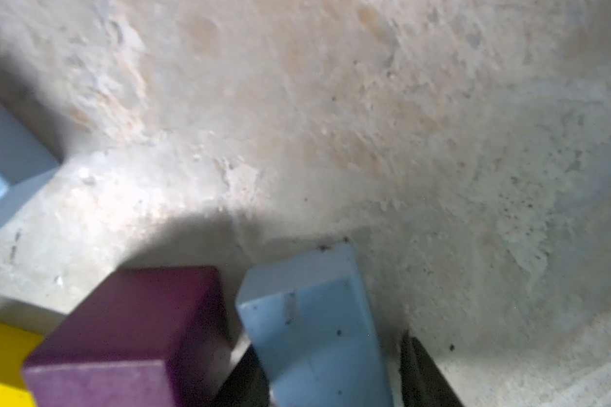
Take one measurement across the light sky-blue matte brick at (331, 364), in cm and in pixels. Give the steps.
Actual size ≈ 2.8 cm
Opposite edges: (269, 382), (380, 351)
Apparent size = sqrt((380 - 269)^2 + (382 - 351)^2) = 115 px
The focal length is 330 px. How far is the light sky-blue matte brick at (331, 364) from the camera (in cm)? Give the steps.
Distance from the camera = focal length * actual size / apparent size = 330 * 2.8 / 115 = 8.0 cm
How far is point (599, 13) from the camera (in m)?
0.073
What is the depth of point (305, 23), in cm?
7.3
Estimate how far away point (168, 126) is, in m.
0.079
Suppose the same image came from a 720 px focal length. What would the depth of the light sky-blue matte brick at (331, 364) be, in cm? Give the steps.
Distance from the camera = focal length * actual size / apparent size = 720 * 2.8 / 115 = 17.5 cm
